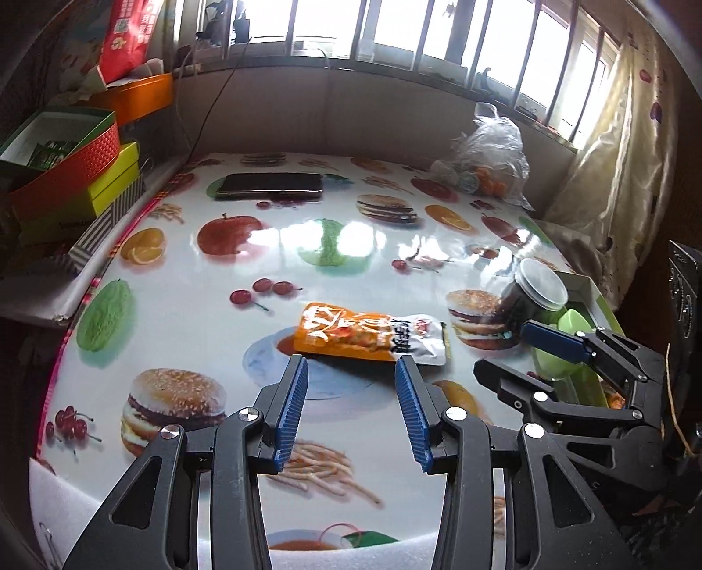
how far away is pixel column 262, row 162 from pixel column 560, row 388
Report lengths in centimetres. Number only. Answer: 58.6
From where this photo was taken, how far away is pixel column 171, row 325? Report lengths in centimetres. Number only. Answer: 20.4
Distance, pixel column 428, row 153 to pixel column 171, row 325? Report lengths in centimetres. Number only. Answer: 61.8
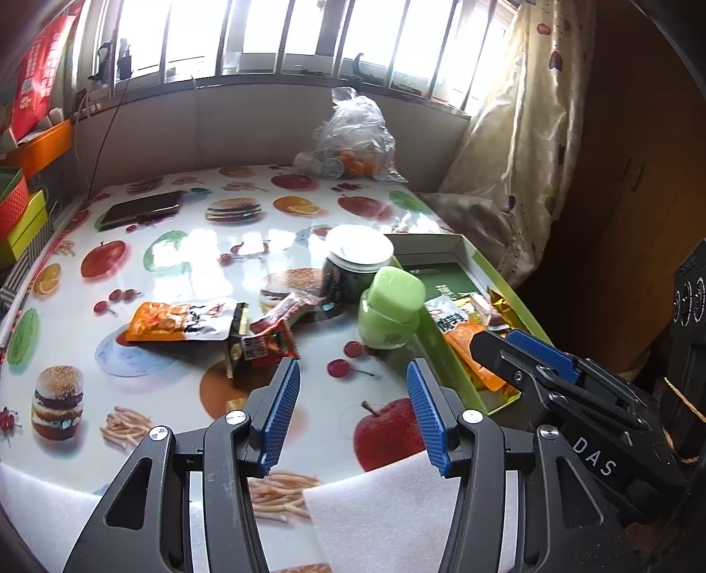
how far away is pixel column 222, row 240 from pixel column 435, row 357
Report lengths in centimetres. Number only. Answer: 29.9
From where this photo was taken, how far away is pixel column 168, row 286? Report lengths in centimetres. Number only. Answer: 26.1
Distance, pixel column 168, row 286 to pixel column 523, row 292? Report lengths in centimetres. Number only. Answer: 100.9
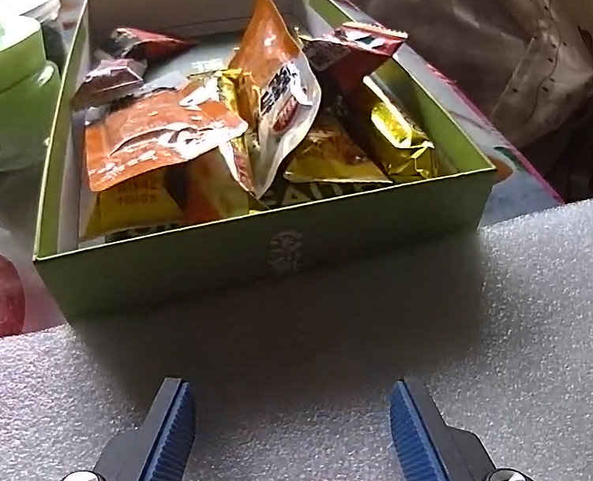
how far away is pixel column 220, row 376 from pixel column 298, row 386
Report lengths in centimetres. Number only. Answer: 2.2
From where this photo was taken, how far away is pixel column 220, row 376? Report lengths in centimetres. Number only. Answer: 13.2
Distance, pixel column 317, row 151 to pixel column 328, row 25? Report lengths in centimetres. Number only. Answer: 13.8
